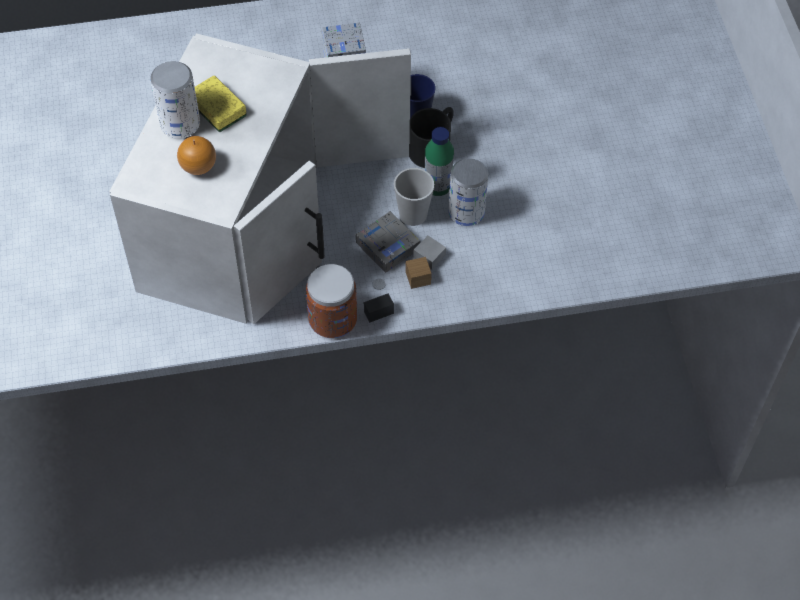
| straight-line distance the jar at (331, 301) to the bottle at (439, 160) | 1.2 feet. |
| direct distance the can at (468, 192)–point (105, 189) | 2.2 feet. |
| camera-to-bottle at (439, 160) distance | 8.6 feet. |
